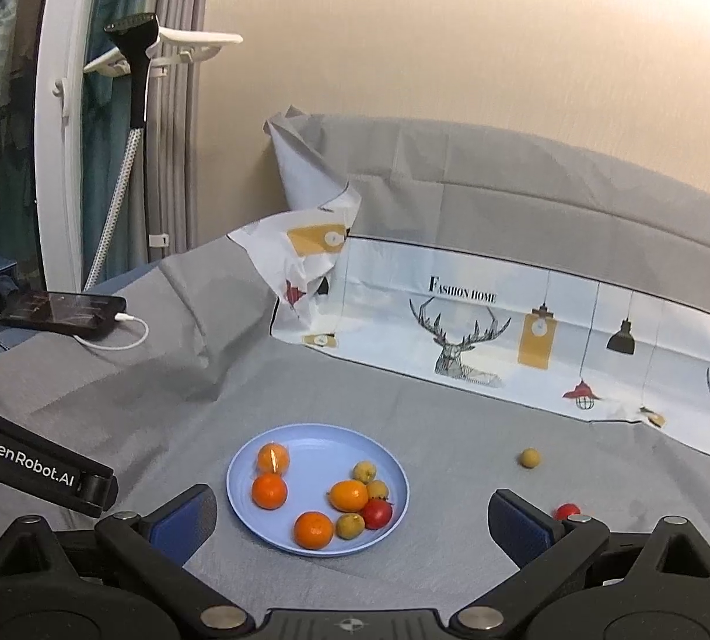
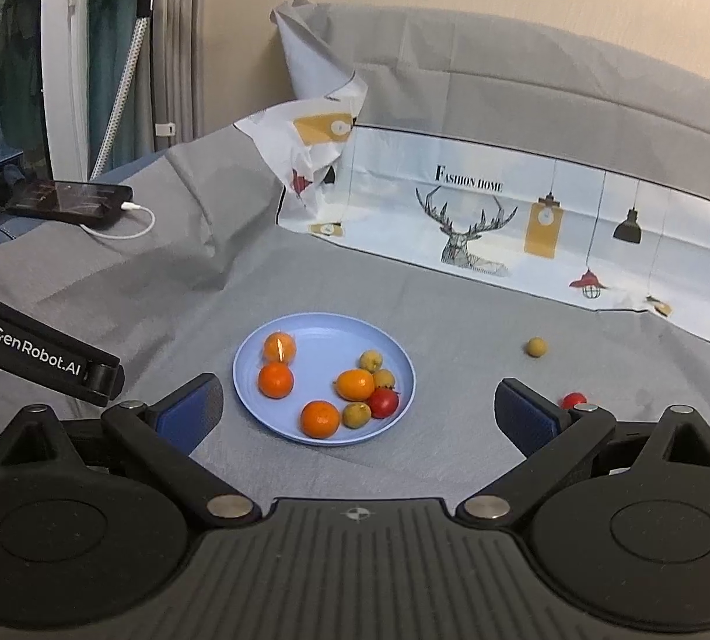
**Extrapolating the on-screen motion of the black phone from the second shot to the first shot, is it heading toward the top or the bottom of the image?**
The bottom

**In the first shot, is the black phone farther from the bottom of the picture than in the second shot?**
No

